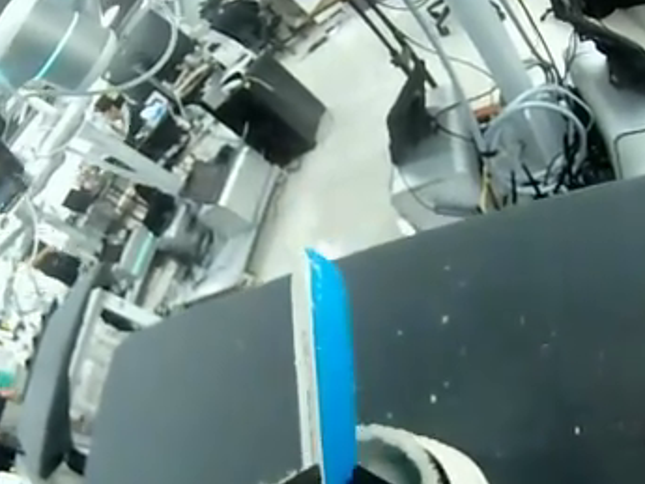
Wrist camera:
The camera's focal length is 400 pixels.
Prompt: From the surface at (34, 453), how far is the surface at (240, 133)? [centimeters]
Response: 181.4 cm.

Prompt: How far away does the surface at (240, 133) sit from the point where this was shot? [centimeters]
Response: 212.6 cm.

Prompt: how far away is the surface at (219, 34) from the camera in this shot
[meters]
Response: 3.444 m.

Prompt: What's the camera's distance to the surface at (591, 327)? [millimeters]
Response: 144 mm.

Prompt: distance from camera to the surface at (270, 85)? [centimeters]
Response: 198.8 cm.

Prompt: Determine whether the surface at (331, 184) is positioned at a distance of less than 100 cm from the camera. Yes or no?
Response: No.

